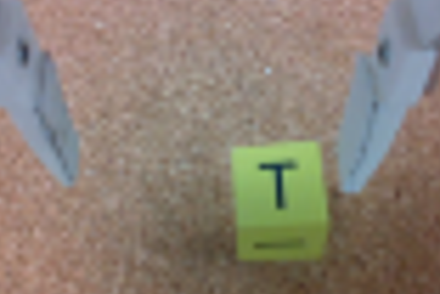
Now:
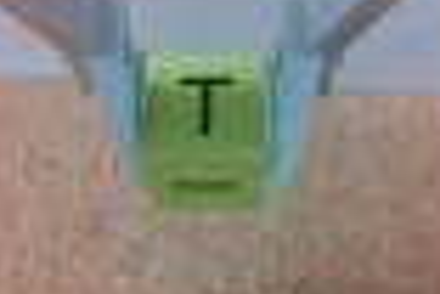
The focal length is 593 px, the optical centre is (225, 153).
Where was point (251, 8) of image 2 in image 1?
out of view
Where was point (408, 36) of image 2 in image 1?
out of view
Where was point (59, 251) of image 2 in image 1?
[107, 129]
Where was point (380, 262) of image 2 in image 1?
out of view
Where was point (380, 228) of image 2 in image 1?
out of view
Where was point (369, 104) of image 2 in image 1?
out of view
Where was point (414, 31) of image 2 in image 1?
out of view
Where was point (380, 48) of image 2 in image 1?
out of view
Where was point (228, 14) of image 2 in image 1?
out of view
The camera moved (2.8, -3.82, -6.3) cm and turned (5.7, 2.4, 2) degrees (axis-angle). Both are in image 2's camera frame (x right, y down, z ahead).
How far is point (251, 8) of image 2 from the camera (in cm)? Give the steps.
In image 1: out of view, so can't triangulate
Depth by eye: about 38.2 cm
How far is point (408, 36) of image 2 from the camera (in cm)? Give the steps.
In image 1: out of view, so can't triangulate
Depth by eye: about 37.1 cm
